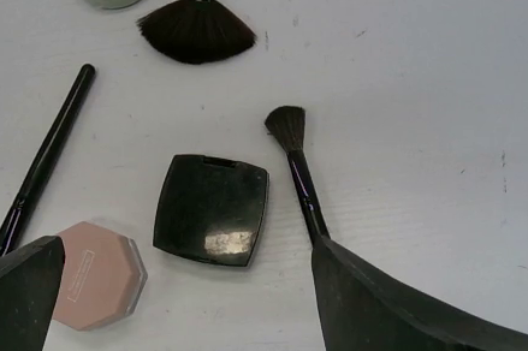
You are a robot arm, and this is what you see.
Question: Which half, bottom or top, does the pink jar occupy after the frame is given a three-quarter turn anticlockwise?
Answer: Top

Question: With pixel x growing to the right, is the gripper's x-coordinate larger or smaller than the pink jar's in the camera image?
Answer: Larger

